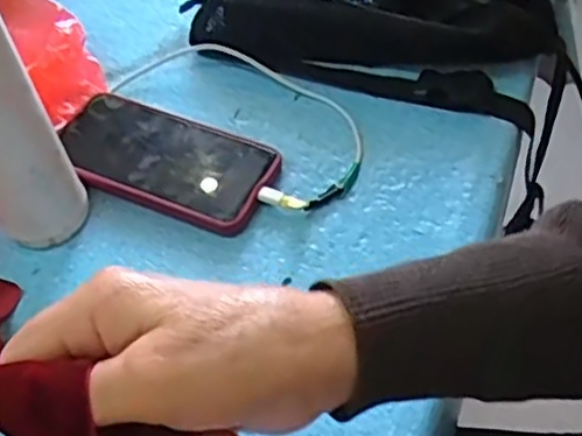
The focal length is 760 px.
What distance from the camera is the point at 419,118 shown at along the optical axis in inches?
22.18

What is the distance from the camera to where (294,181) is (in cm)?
53.5

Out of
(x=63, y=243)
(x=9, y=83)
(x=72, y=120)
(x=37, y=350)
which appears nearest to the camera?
(x=37, y=350)

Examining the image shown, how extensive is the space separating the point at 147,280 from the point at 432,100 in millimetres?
346

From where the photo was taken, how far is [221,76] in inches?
23.71

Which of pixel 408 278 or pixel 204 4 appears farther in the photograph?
pixel 204 4

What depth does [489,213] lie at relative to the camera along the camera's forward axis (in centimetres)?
50.2

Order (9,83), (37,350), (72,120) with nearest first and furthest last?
1. (37,350)
2. (9,83)
3. (72,120)

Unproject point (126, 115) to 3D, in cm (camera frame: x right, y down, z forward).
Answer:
(-12.1, -7.5, 56.5)

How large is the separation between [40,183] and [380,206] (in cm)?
21.9

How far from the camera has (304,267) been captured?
1.608 ft

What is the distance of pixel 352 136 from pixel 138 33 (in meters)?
0.223

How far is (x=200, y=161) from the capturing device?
1.755ft

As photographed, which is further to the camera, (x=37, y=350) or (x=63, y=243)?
(x=63, y=243)

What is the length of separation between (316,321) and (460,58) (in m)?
0.363

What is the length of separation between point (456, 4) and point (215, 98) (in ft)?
0.644

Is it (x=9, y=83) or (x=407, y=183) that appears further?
(x=407, y=183)

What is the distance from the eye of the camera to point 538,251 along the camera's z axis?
0.999 feet

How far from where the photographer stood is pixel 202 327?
0.841 ft

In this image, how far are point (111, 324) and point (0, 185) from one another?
0.783 feet

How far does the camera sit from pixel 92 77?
0.609m

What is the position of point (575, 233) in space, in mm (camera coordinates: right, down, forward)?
(119, 7, 312)

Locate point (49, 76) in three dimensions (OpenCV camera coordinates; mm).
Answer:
(-183, -107, 582)
